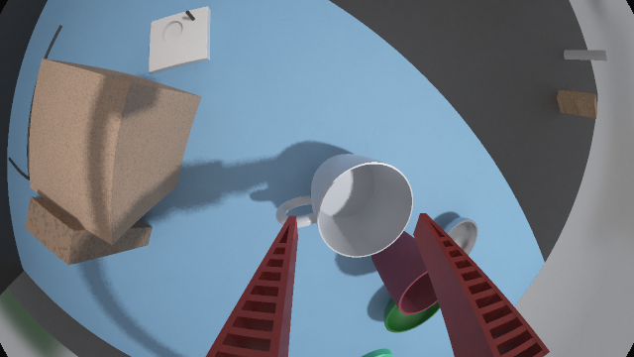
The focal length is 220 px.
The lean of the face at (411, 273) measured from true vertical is 0°.
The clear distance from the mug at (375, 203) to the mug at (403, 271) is 4.7 cm.
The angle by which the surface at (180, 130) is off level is 90°.
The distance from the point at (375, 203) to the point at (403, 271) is 8.6 cm.
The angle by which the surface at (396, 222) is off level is 89°.
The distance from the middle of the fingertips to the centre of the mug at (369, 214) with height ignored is 3.4 cm.
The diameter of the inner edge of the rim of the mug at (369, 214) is 9.0 cm.
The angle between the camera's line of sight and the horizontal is 71°.
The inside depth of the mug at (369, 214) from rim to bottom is 7.3 cm.
